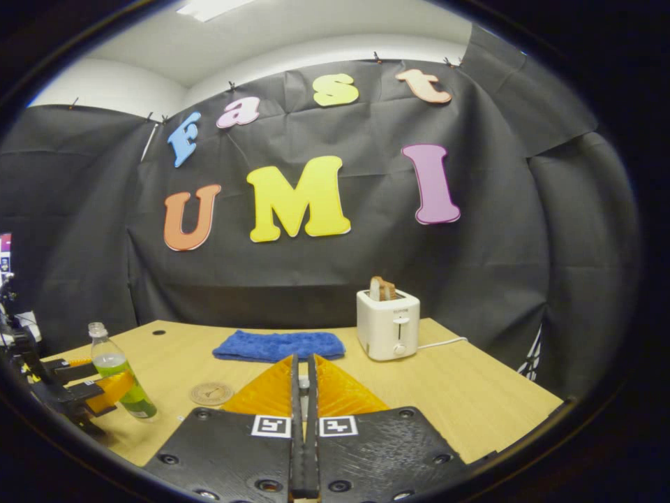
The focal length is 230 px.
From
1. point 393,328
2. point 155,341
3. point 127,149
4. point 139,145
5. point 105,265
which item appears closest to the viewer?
point 393,328

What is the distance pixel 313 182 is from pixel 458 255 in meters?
0.52

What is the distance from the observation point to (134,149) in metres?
0.79

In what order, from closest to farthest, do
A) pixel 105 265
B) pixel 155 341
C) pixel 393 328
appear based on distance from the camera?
pixel 393 328
pixel 155 341
pixel 105 265

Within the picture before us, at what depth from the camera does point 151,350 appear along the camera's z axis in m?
0.46

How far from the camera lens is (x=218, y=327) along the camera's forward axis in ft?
2.38

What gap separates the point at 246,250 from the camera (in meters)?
0.74

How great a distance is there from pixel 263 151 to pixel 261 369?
81.6 cm

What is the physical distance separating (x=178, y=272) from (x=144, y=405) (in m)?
0.70

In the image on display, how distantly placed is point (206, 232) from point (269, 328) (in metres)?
0.47

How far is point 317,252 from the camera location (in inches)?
27.64

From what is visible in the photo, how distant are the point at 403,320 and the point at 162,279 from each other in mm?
920

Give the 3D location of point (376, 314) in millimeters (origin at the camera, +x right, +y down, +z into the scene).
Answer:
(89, 144, 456)

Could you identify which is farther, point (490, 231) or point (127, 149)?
point (127, 149)

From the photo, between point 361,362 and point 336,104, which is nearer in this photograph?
point 361,362

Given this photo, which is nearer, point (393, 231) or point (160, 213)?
point (393, 231)

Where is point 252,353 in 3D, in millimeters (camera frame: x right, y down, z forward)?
(-201, 288, 499)

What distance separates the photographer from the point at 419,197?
62.9 cm

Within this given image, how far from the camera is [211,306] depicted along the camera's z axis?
2.440 ft

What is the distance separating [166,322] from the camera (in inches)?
29.37

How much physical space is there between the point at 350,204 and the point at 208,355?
0.64 meters

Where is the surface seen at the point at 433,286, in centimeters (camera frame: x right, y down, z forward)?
(31.1, 11.4, 66.5)

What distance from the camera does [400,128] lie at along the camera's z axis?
26.45 inches
